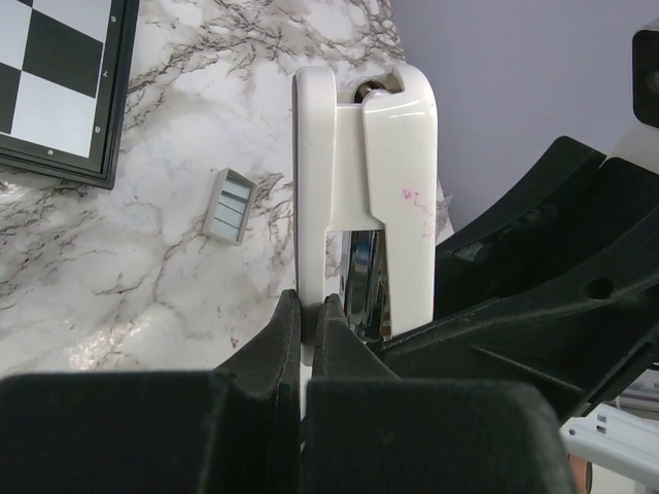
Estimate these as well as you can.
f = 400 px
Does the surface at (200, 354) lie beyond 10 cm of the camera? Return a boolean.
True
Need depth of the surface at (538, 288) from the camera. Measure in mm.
About 140 mm
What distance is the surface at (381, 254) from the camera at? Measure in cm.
About 12.9 cm
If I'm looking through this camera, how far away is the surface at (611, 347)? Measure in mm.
About 138 mm
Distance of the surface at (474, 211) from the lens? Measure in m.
About 0.657 m
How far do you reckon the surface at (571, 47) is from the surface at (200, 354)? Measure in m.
About 0.537 m
